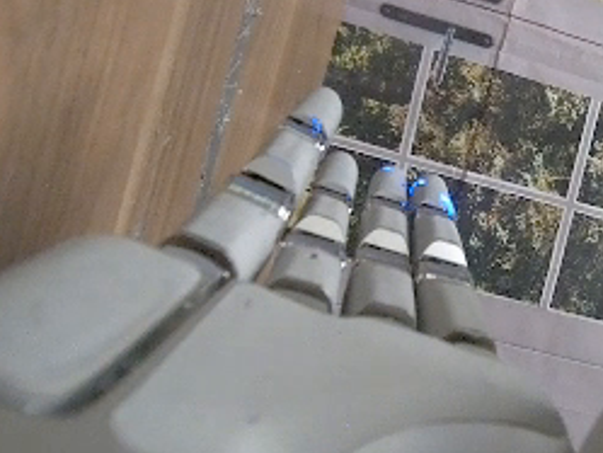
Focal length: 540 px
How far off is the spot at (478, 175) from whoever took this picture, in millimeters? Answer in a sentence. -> The camera is separated from the spot at (478, 175) by 568 mm.
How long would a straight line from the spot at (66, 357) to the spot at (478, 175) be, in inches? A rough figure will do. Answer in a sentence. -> The spot at (66, 357) and the spot at (478, 175) are 22 in apart.
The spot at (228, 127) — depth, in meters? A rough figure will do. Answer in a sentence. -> Along the camera's viewing axis, the spot at (228, 127) is 0.37 m out.
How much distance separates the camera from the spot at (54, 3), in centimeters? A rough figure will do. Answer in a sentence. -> From the lens, the spot at (54, 3) is about 19 cm away.
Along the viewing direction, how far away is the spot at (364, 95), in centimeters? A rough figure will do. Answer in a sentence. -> The range from the camera to the spot at (364, 95) is 58 cm.
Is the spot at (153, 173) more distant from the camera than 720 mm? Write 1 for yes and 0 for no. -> 0
